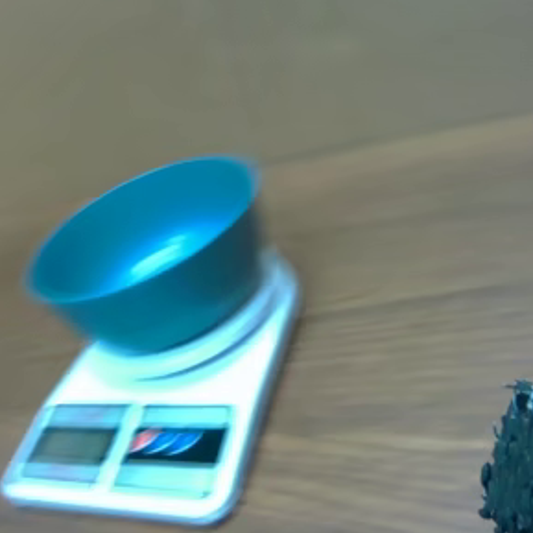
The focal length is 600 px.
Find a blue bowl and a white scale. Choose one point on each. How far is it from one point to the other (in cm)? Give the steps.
Blue bowl: pixel (153, 286), depth ≈ 33.1 cm
White scale: pixel (137, 445), depth ≈ 34.3 cm
Offset in the image plane ≈ 9.4 cm
Depth offset = 34.3 - 33.1 = 1.2 cm
Straight-line distance = √(offset in the image plane² + depth offset²) = √(9.4² + 1.2²) = 9.5 cm
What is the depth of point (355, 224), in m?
0.497
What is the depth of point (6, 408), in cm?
45.8
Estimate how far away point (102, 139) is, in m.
0.758
